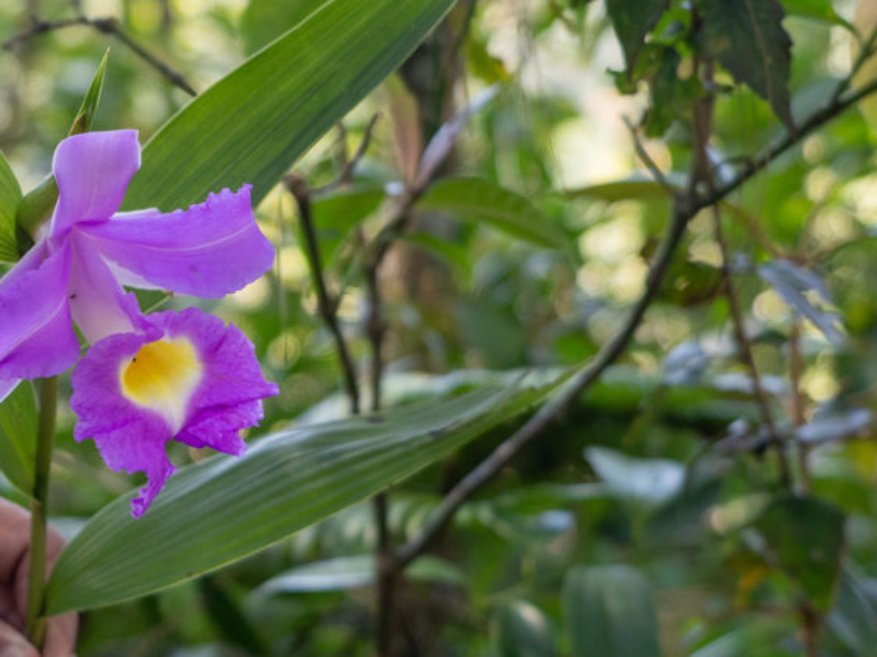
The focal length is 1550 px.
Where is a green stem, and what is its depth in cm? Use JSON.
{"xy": [39, 511], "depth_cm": 66.6}
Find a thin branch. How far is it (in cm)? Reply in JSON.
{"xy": [560, 398], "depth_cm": 78.2}
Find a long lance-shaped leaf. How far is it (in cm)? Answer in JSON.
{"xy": [272, 493], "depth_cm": 65.3}
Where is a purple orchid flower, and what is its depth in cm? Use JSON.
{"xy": [91, 295], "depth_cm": 59.3}
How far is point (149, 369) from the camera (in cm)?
59.6
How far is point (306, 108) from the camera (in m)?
0.630
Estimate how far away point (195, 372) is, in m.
0.593
